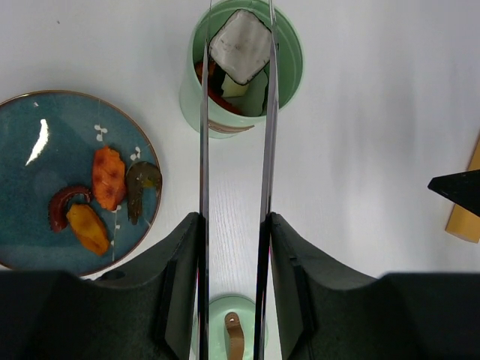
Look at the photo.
Moving the blue plate @ 30,150 horizontally to reach the lid @ 217,309: right or left? Format: JSON Answer: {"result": "right"}
Judging by the image, which way, down or up, should the blue plate @ 30,150 go to reach the lid @ 217,309? Format: JSON Answer: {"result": "down"}
